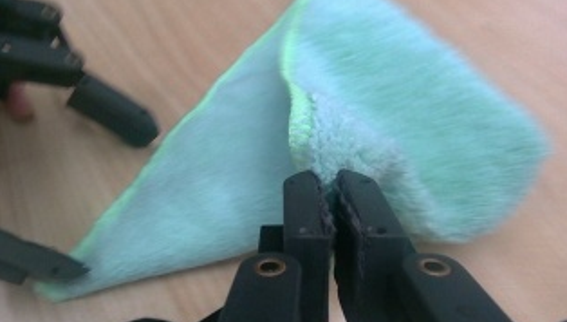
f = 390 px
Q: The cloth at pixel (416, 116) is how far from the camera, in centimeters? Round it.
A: ~19 cm
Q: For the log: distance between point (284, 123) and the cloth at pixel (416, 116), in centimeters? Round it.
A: ~6 cm
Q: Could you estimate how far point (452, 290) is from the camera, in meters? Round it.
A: ~0.06 m
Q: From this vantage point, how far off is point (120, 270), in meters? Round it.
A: ~0.16 m
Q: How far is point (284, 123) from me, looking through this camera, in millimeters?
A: ~192 mm
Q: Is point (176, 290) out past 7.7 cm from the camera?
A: yes
